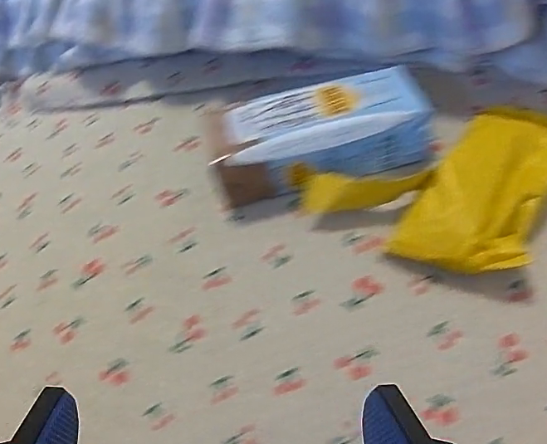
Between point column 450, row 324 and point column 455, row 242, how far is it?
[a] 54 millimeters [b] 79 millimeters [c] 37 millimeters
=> [c] 37 millimeters
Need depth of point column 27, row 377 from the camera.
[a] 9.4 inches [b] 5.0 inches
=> [a] 9.4 inches
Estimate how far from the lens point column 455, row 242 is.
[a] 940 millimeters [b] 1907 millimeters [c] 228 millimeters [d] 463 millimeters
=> [c] 228 millimeters
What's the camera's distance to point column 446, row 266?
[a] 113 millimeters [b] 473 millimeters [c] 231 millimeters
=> [c] 231 millimeters
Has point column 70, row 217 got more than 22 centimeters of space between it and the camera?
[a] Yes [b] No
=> [a] Yes
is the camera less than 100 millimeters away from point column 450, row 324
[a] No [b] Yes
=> [a] No
